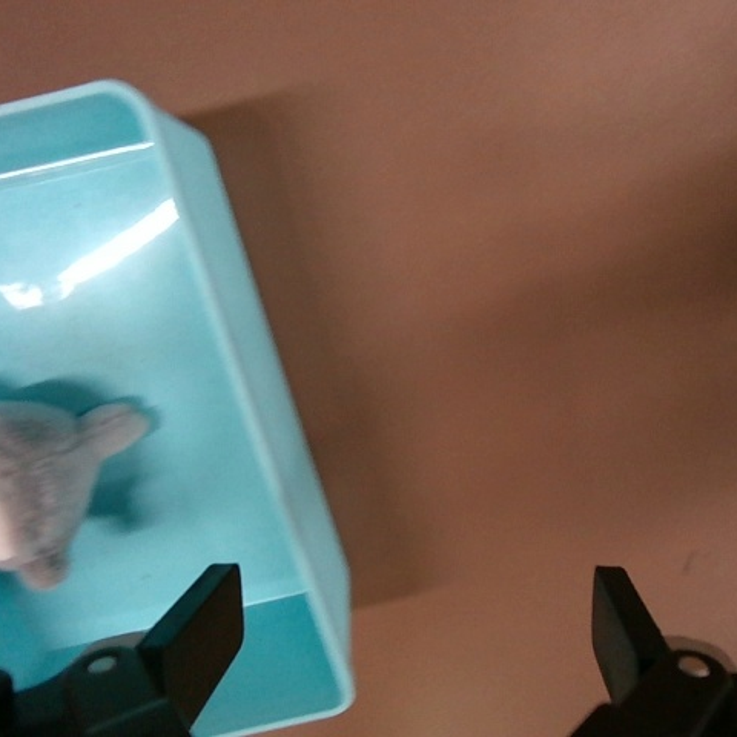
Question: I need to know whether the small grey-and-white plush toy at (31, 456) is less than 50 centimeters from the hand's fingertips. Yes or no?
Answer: yes

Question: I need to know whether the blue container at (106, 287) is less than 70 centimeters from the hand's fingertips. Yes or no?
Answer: yes

